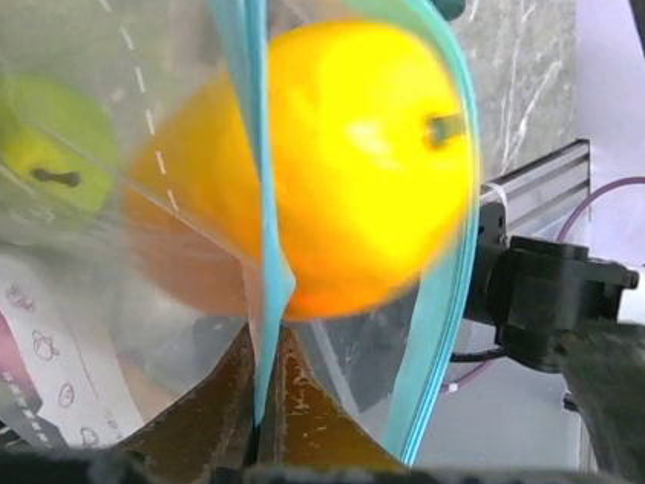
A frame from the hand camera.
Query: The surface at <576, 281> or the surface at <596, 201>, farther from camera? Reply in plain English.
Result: Comparing the surface at <596, 201> and the surface at <576, 281>, the more distant object is the surface at <596, 201>.
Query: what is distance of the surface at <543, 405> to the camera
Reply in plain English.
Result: The surface at <543, 405> appears at a camera distance of 74.9 cm.
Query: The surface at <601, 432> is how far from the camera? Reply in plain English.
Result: Judging by eye, the surface at <601, 432> is 11.0 cm from the camera.
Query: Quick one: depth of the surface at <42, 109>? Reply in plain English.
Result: The estimated depth of the surface at <42, 109> from the camera is 26.5 cm.
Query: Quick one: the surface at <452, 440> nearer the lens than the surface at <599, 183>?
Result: yes
